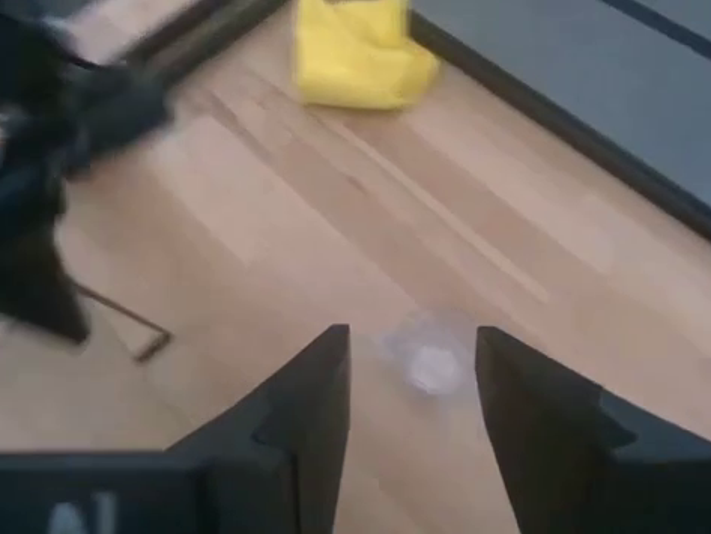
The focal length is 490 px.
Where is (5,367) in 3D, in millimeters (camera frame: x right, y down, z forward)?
(-235, 68, 339)

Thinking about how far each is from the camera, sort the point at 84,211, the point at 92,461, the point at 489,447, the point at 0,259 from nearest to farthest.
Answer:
the point at 92,461
the point at 0,259
the point at 489,447
the point at 84,211

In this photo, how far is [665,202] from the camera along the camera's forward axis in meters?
0.474

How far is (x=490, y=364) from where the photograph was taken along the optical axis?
9.7cm

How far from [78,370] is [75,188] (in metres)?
0.311

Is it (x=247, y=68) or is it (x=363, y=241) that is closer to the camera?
(x=363, y=241)

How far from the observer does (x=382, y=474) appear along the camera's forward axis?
1.374 feet

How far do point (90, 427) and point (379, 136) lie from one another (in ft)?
1.275

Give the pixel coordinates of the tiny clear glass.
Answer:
(427, 358)

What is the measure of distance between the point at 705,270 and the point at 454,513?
1.069 feet

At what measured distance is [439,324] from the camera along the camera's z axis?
0.461m

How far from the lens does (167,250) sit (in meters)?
0.522

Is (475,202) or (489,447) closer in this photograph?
(489,447)

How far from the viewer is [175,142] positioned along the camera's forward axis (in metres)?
0.575

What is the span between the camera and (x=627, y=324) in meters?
0.441

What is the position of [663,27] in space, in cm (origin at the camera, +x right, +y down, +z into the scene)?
(113.1, -87.7, 173.9)

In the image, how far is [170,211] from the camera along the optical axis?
21.28 inches

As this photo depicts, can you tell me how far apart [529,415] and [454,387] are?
375 millimetres
